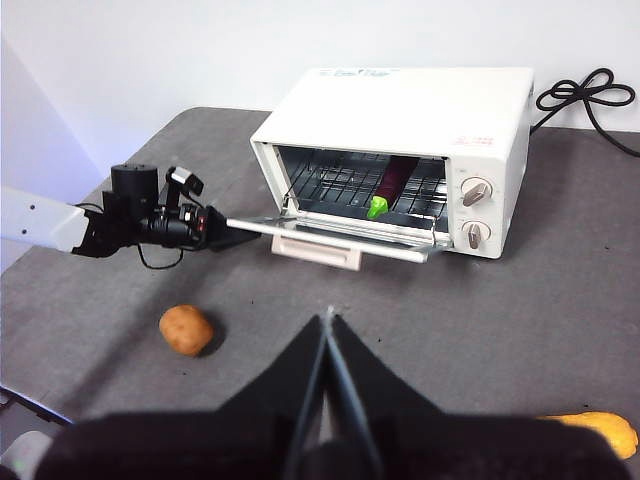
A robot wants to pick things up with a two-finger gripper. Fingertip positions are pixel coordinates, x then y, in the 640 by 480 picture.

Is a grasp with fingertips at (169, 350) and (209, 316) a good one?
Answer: Yes

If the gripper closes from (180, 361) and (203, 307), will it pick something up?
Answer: Yes

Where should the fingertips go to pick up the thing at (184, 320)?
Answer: [[165, 351], [212, 314]]

